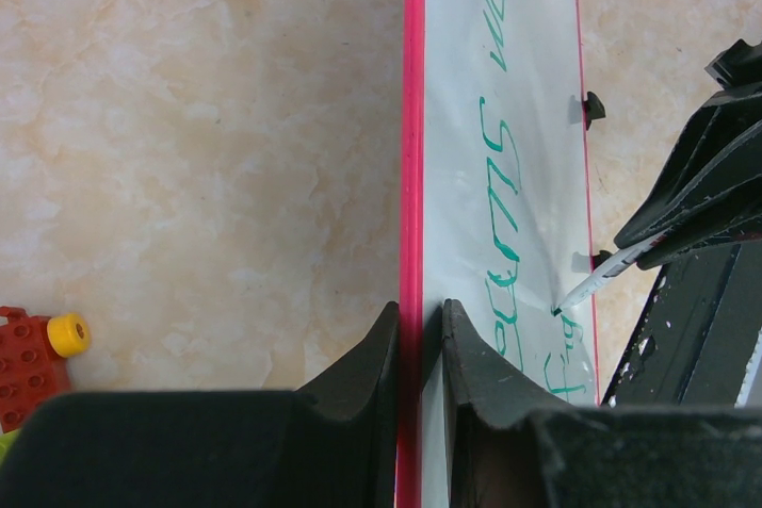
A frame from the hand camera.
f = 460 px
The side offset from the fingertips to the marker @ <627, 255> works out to 4.2 inches to the right.
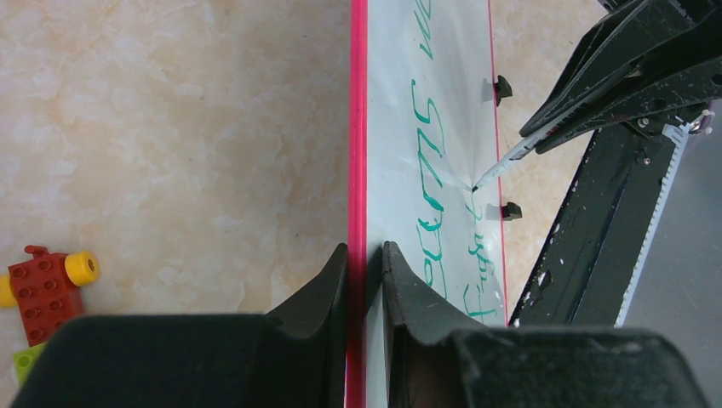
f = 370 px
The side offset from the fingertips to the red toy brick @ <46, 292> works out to 9.6 inches to the left.
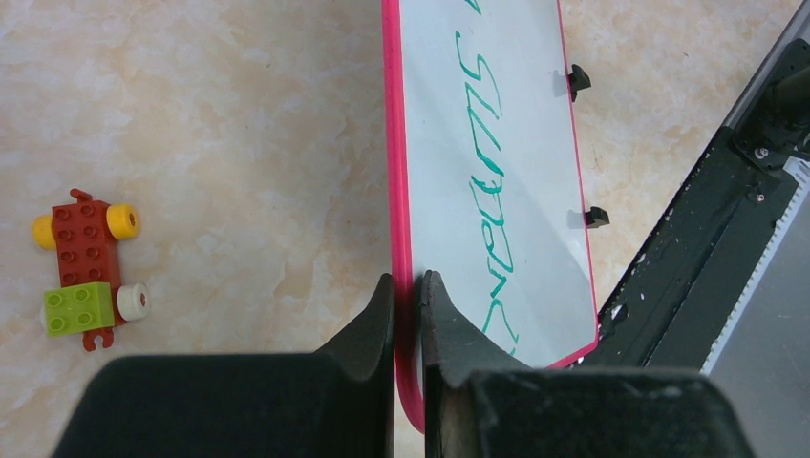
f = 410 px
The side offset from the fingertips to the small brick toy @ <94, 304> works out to 8.6 inches to the left.
